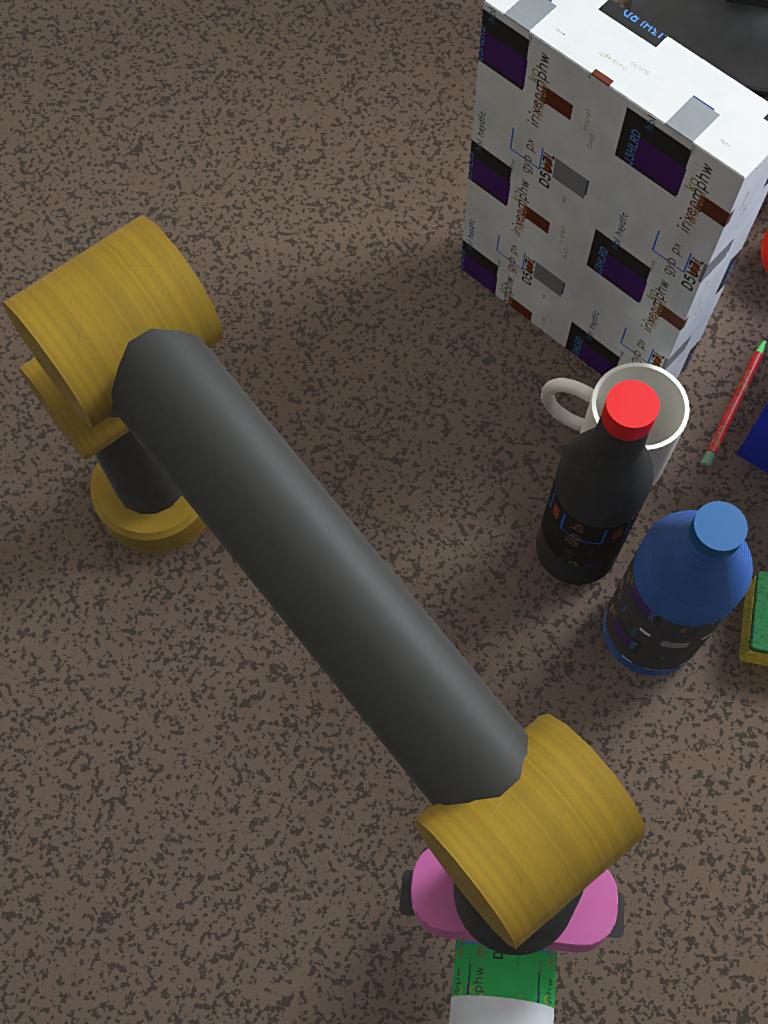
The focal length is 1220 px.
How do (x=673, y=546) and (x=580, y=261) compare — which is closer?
(x=673, y=546)

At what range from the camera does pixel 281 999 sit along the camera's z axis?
0.79 m

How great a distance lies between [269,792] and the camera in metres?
0.84

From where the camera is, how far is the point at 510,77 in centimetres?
76.2

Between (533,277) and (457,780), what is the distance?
50.9 centimetres

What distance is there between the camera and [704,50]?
1060mm

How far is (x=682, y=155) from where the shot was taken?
70.0cm

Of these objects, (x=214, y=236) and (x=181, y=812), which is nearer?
(x=181, y=812)

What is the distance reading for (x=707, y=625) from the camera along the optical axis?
753 millimetres

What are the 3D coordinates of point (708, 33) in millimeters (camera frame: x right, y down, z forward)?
(283, -418, 1067)

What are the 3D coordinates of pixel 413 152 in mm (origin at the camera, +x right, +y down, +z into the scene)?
(25, -304, 1035)

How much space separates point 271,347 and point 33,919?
0.45 m

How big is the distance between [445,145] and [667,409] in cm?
31.9

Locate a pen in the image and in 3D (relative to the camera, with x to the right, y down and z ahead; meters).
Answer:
(733,406), at (0.267, -0.081, 0.934)

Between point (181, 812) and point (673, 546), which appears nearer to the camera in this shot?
point (673, 546)

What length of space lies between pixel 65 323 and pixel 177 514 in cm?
36.5

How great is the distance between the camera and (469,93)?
3.470 ft

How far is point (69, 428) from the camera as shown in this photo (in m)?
0.71
